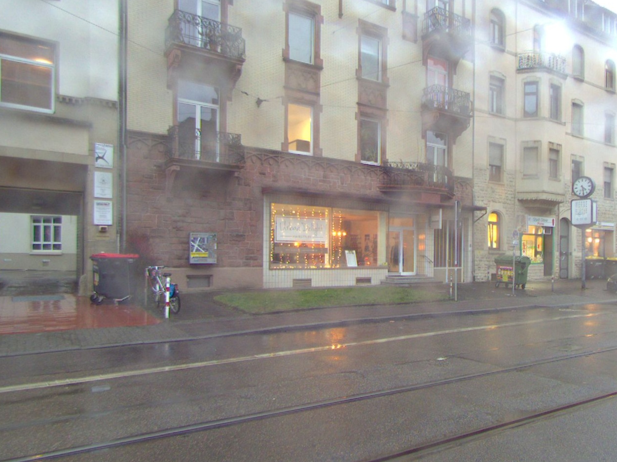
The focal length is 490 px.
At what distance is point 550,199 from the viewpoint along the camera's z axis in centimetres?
2632

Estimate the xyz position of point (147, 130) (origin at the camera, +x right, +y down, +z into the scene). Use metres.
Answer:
(-5.21, -3.15, 16.49)

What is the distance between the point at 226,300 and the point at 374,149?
37.8 ft

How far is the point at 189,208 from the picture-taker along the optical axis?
56.0ft

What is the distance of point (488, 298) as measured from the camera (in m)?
15.5

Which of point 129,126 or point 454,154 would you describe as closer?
point 129,126

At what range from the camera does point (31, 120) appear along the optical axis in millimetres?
14709

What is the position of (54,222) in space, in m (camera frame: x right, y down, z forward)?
(-17.87, -0.51, 35.96)

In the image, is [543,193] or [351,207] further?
[543,193]

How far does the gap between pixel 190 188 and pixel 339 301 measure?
7020 millimetres

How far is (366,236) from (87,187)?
15.0 meters

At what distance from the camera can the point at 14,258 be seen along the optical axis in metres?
35.4

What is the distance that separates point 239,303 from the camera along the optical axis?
489 inches

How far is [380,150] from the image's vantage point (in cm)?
2139

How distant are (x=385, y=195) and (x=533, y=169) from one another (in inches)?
420

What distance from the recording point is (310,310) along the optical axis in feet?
39.2

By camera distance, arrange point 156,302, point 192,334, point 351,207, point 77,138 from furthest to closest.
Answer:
1. point 351,207
2. point 77,138
3. point 156,302
4. point 192,334

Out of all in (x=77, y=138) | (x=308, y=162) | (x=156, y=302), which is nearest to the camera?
(x=156, y=302)

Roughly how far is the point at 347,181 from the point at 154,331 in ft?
37.0

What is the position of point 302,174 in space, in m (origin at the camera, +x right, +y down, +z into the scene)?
(-0.21, -2.13, 19.32)

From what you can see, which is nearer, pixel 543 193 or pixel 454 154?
pixel 454 154

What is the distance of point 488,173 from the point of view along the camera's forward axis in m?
25.2

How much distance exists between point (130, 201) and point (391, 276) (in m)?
10.8
